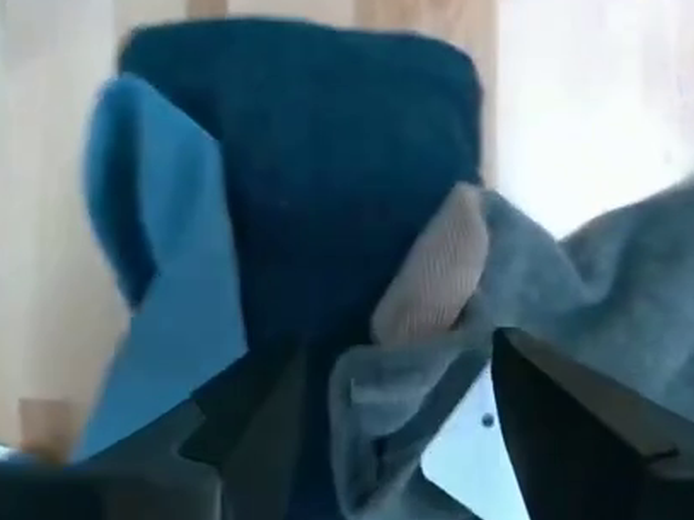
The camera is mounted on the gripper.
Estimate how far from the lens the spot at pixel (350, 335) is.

Around 13.0 centimetres.

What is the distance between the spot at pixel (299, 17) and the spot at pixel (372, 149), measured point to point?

Around 7.9 centimetres.

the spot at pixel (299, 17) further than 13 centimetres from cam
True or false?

True.

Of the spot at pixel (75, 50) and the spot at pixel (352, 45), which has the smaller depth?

The spot at pixel (352, 45).

